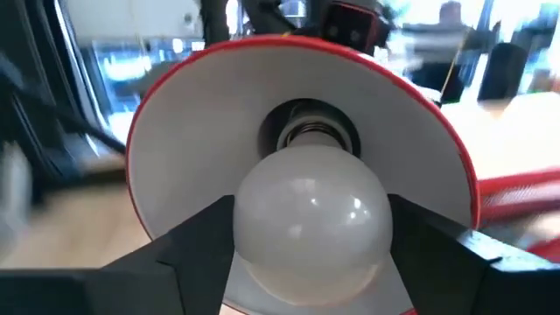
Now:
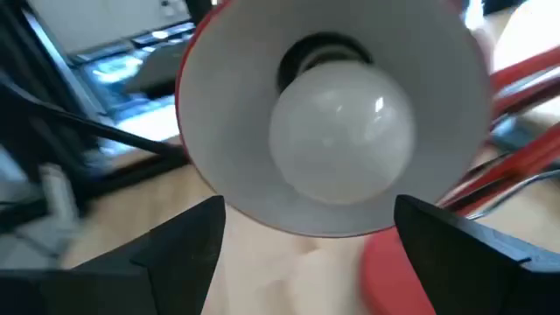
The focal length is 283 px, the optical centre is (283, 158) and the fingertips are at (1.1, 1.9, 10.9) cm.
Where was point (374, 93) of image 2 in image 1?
[352, 191]
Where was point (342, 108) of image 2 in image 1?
[317, 201]
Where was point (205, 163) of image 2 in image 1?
[151, 215]
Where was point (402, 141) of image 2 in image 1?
[378, 241]
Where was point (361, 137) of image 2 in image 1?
[332, 232]
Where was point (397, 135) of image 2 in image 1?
[373, 235]
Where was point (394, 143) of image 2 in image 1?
[368, 243]
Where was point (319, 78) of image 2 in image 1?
[299, 160]
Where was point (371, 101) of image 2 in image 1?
[349, 198]
